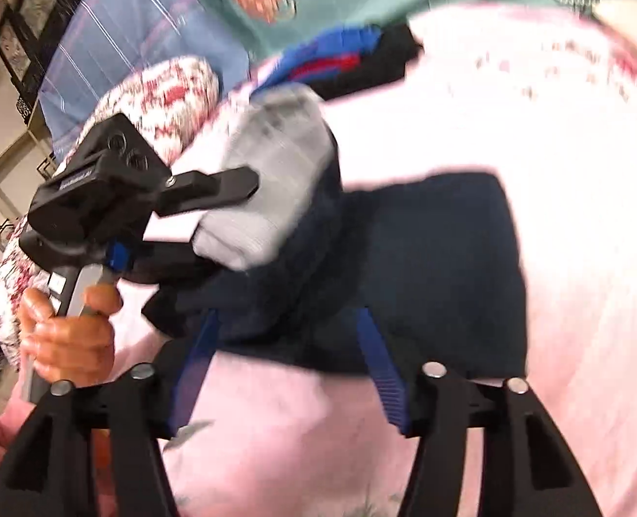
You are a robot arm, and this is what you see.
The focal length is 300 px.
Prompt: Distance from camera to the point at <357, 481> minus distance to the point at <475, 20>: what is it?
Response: -10.9 inches

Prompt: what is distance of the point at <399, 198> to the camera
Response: 8.2 inches

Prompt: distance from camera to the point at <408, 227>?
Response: 7.4 inches

